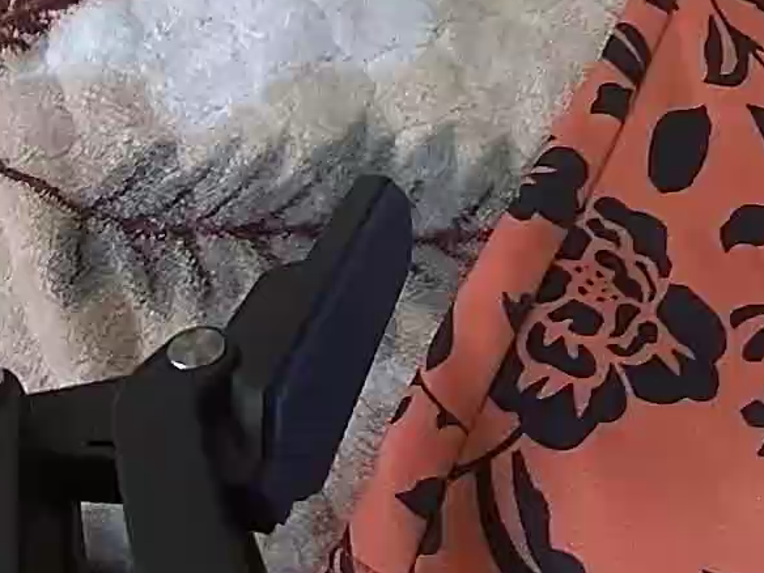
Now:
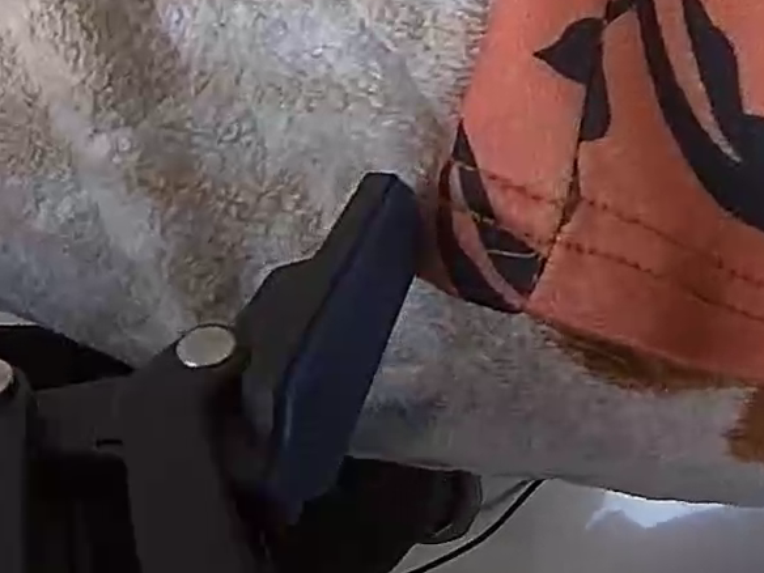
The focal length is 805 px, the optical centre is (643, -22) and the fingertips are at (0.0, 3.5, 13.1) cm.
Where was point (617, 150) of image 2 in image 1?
[444, 563]
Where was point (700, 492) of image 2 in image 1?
out of view
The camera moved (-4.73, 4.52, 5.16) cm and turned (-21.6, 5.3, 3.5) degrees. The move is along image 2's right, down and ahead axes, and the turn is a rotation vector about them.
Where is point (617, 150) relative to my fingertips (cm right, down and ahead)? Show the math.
Same point in image 1: (444, 563)
Lens distortion: too large to triangulate
Estimated depth ≈ 12.0 cm
Right of the camera = (x - centre x) * depth / focal length = (617 - 643) * 12.0 / 805 = -0.4 cm
Down from the camera = (y - centre y) * depth / focal length = (150 - (-22)) * 12.0 / 805 = 2.6 cm
From the fingertips = (right, down, depth) - fingertips = (-0.4, 2.6, 12.0) - (0.0, 3.5, 13.1) = (-0.4, -0.9, -1.1) cm
Between the fingers? maybe
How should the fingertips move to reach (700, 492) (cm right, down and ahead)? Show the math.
Same point in image 1: out of view, so can't triangulate
Estimated depth ≈ 14.6 cm
Right of the camera ≈ 1.2 cm
Down from the camera ≈ 11.0 cm
From the fingertips = (right, down, depth) - fingertips = (1.2, 11.0, 14.6) - (0.0, 3.5, 13.1) = (1.2, 7.5, 1.5) cm
Between the fingers? no
